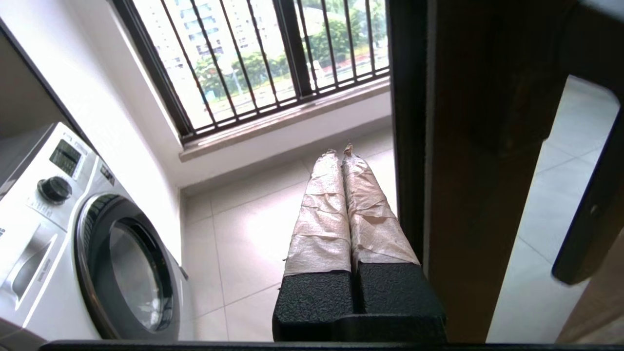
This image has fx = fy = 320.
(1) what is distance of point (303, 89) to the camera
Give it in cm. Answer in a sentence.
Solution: Point (303, 89) appears at a camera distance of 197cm.
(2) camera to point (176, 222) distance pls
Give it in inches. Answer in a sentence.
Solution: Along the camera's viewing axis, point (176, 222) is 65in out.
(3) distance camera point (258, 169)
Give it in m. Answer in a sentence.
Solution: The range from the camera to point (258, 169) is 2.04m.
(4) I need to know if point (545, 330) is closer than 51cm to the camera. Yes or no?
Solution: No.
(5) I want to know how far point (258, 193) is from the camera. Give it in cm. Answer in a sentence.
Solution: The z-distance from the camera to point (258, 193) is 188cm.
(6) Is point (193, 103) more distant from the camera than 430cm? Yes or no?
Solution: No.
